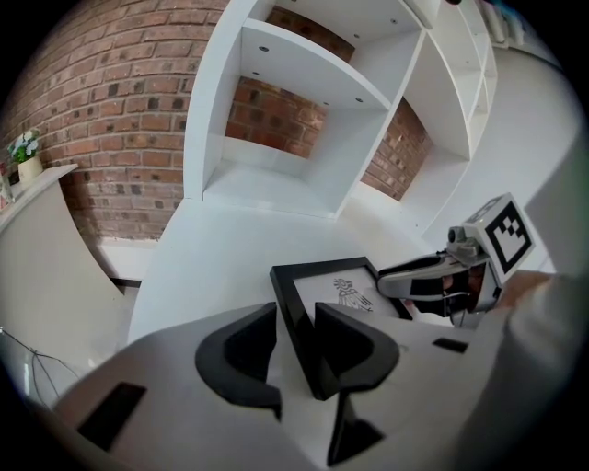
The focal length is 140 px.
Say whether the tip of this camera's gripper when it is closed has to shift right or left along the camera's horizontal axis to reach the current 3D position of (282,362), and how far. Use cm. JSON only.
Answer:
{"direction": "left", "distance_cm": 1.8}

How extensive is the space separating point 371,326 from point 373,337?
0.038 feet

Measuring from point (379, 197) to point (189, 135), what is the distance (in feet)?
2.633

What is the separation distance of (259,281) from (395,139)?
879mm

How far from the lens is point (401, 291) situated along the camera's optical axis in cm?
12.7

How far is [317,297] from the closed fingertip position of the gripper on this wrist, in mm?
26

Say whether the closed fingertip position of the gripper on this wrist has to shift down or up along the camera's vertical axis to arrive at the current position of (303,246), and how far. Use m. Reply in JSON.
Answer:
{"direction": "up", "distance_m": 0.035}

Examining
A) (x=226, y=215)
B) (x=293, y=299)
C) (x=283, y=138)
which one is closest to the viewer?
(x=293, y=299)

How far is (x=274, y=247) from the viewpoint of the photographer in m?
0.173

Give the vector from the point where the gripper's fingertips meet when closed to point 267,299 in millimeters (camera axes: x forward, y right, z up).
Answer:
(10, -33, -7)

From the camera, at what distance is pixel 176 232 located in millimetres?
132

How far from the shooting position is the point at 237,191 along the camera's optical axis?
22.4cm

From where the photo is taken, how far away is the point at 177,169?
364mm

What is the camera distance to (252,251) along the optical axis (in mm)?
156

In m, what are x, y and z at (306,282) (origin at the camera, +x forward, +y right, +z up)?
(0.136, 0.013, -0.050)

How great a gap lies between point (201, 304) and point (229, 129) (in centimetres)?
47.9

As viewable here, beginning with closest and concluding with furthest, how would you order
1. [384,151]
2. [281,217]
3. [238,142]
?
1. [281,217]
2. [238,142]
3. [384,151]

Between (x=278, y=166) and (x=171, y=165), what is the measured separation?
1.200ft

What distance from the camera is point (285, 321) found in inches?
4.49

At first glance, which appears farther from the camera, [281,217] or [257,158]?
[257,158]

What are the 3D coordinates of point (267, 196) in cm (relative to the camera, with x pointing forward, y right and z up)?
(24.9, -4.9, 7.0)

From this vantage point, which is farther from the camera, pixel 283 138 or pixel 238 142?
pixel 283 138

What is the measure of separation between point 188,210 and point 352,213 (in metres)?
0.402

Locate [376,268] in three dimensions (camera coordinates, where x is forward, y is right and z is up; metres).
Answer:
(0.219, 0.145, -0.060)

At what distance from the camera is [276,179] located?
0.343 metres

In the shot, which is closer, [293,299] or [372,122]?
[293,299]

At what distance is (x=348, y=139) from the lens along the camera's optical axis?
0.261 m
